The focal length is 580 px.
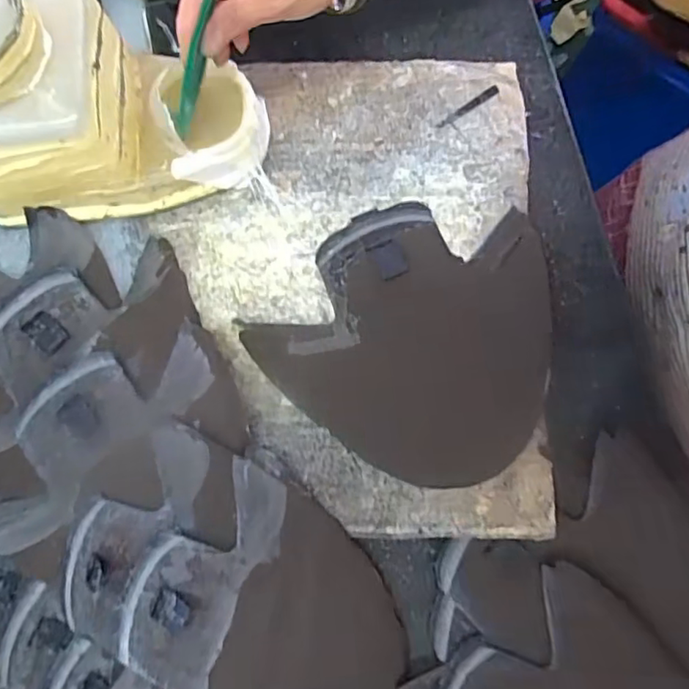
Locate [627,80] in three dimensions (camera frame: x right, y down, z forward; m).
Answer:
(0.404, -0.386, 0.865)

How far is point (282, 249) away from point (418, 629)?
0.877 feet

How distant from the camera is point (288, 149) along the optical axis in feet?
1.406

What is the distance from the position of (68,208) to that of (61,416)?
0.485 ft

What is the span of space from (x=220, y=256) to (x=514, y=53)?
28.1cm

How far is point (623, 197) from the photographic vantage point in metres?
0.572

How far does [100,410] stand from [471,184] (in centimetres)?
30.7

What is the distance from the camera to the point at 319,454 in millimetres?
398

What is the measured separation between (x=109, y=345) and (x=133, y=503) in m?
0.108

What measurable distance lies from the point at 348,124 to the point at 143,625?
0.371 m

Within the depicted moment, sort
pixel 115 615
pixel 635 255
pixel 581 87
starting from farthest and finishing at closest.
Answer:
pixel 581 87 > pixel 635 255 > pixel 115 615

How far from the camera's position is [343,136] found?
0.432m

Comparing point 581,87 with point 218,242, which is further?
point 581,87

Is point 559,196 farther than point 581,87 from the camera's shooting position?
No

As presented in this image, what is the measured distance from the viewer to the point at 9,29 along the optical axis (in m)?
0.273

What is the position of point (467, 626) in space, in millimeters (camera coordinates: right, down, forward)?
(74, 176, 389)

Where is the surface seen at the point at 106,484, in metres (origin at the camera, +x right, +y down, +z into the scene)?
(-0.160, 0.091, 0.382)

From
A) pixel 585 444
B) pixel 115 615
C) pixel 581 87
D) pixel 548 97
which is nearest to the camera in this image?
pixel 115 615

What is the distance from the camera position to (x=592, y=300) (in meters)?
0.432

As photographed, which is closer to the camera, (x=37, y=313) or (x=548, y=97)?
(x=37, y=313)

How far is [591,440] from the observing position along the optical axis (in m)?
0.414

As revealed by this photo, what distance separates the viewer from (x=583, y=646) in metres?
0.385

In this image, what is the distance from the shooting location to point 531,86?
17.89 inches
